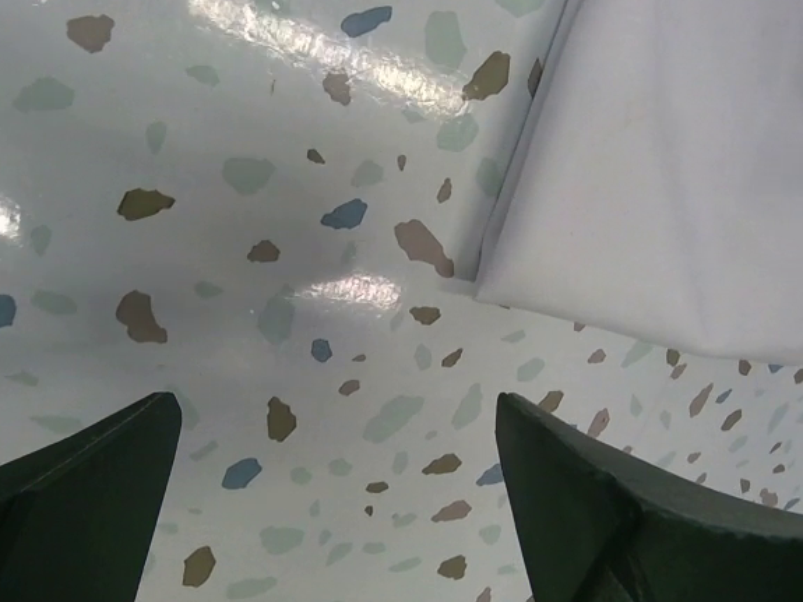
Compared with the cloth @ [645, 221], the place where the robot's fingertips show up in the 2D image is lower.
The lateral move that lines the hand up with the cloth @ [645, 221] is 11.6 cm to the right.
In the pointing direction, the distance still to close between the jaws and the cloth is 8.3 cm.
